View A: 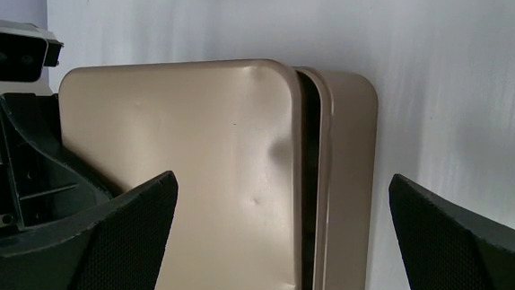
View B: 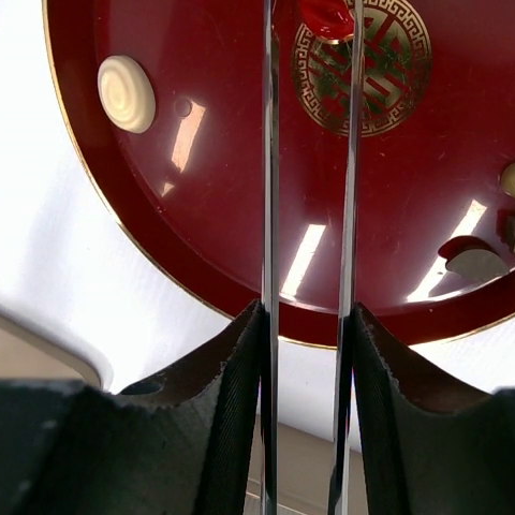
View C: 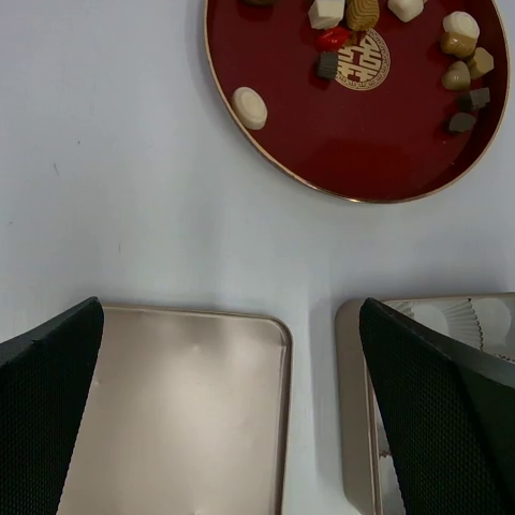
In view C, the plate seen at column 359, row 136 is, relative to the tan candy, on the left.
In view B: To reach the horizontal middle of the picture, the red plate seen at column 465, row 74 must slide left.
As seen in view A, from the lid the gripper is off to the right.
